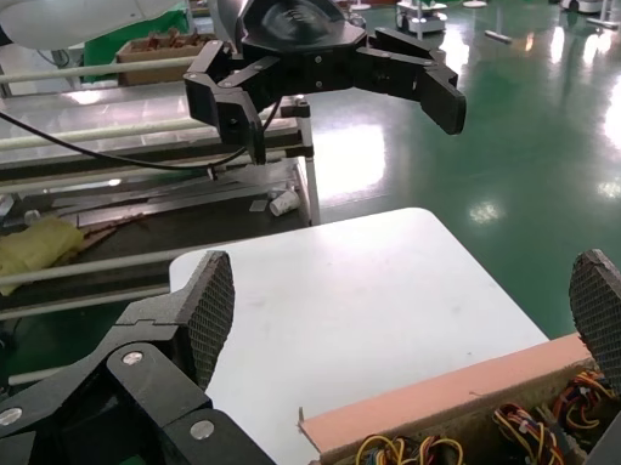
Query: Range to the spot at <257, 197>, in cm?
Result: 176.0 centimeters
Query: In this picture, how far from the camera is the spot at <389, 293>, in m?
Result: 0.926 meters
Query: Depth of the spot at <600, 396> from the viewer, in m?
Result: 0.410 meters
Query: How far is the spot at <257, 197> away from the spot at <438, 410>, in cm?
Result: 141.4 centimeters
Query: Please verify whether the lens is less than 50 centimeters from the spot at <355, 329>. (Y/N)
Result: N
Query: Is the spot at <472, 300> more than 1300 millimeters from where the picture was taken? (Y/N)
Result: N
